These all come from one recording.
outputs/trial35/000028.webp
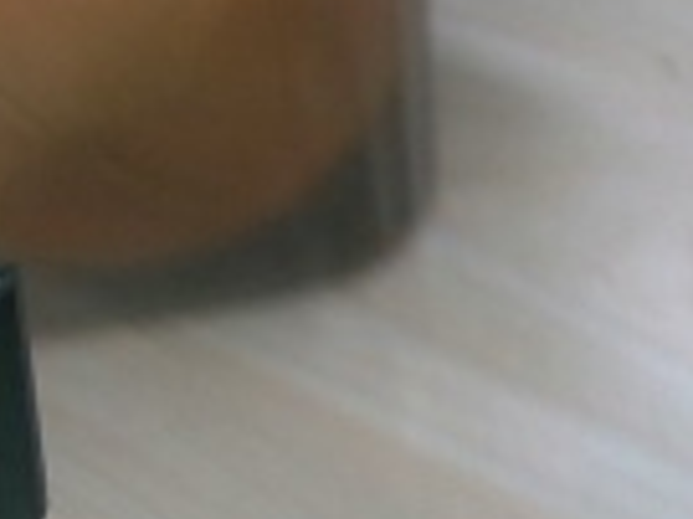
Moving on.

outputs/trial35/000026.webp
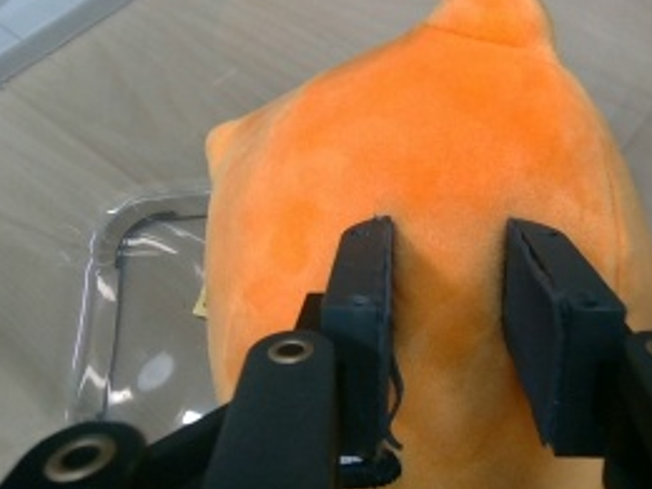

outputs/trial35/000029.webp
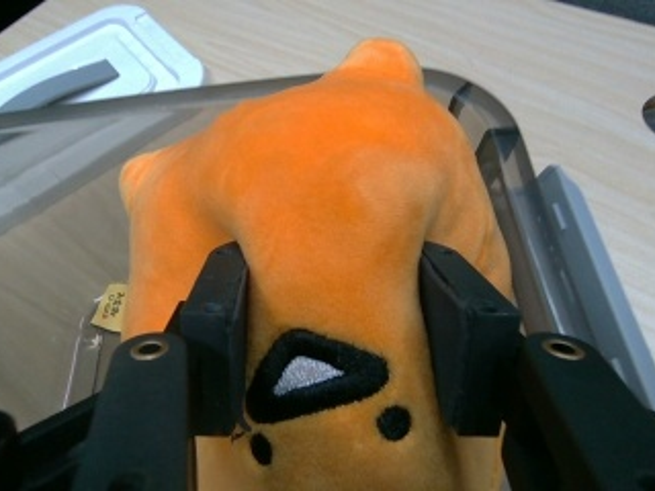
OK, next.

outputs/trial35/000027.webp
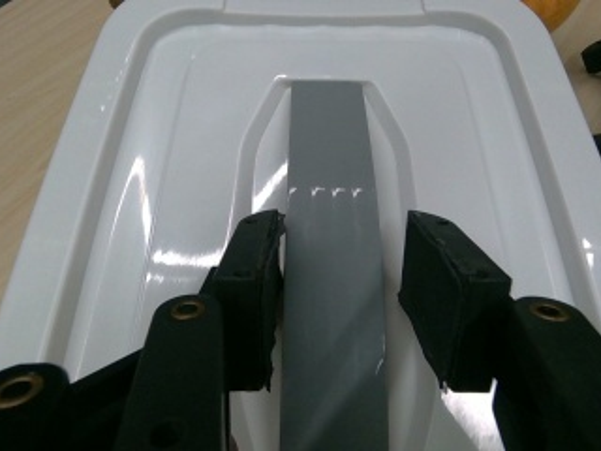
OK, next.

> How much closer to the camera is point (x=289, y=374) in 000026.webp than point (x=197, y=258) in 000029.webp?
3.6 cm
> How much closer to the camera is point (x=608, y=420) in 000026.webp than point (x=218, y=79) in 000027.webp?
13.1 cm
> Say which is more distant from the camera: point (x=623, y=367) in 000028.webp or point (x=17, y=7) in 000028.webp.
point (x=623, y=367) in 000028.webp
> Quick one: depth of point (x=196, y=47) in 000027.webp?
about 21.0 cm
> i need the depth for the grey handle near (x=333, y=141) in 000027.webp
about 15.2 cm
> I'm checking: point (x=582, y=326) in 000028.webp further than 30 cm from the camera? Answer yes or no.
no
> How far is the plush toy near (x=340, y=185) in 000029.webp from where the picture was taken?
about 8.3 cm
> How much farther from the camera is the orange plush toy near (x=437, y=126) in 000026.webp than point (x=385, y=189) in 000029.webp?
2.9 cm
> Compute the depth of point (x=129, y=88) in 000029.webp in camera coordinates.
about 34.7 cm
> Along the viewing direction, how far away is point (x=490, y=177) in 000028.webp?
about 24.8 cm
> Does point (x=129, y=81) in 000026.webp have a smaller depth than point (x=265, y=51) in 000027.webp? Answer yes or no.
no
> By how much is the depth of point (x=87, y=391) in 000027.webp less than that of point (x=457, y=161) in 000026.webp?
4.5 cm
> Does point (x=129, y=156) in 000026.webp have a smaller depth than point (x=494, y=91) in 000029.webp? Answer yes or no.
yes
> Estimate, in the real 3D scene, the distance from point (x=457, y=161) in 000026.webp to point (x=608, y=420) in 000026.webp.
about 5.7 cm
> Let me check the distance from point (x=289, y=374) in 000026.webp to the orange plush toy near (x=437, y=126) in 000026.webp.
about 6.8 cm
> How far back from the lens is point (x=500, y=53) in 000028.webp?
about 26.7 cm
